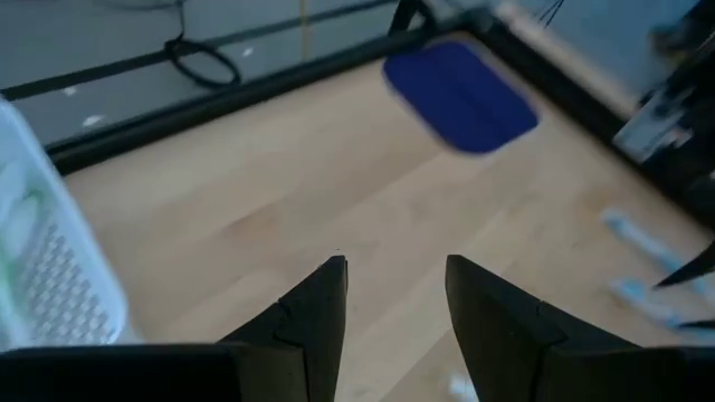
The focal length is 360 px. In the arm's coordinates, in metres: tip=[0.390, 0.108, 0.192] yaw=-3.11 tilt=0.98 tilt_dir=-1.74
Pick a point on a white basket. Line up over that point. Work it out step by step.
White basket: at (70, 299)
Spot straight below the gripper: (299, 376)
Gap right in the picture: about -0.165 m
Gap up in the picture: about 0.041 m
Picture right, in the arm's axes = (cos(yaw), sin(yaw)) = (cos(-3.11), sin(-3.11)) = (-1.000, -0.032)
Picture up, in the arm's axes = (-sin(yaw), cos(yaw)) = (0.032, -1.000)
Move = gap right * picture right + gap up * picture up = -0.165 * (-1.000, -0.032) + 0.041 * (0.032, -1.000) = (0.166, -0.036) m
Goal = tip + move = (0.390, 0.108) + (0.166, -0.036) = (0.556, 0.072) m
Length of the move = sqrt(0.166^2 + (-0.036)^2) = 0.170 m
Lined up before moving (within 0.02 m)? 0.170 >= 0.02, so no
